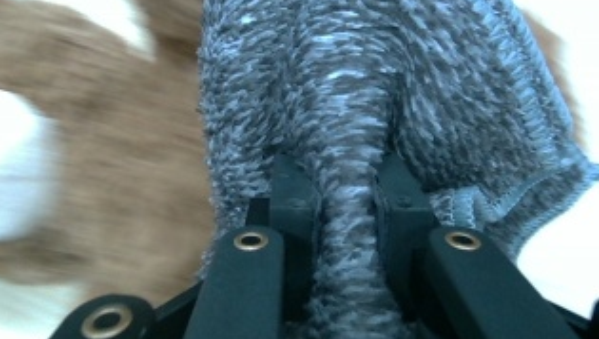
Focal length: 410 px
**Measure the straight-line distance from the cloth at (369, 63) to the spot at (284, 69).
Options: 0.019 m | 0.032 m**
0.019 m

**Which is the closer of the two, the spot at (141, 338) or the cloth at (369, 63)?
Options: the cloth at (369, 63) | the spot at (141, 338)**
the spot at (141, 338)

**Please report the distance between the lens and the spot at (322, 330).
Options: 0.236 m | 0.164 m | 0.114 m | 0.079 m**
0.079 m

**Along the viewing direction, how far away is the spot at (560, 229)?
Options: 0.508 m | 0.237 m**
0.237 m

